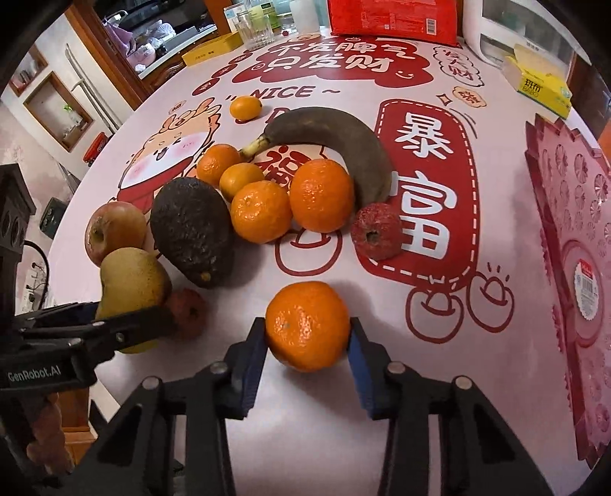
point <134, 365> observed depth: 148 millimetres
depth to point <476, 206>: 139 millimetres
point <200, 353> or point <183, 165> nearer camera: point <200, 353>
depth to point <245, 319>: 144 millimetres
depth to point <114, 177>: 269 millimetres
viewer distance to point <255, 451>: 111 millimetres
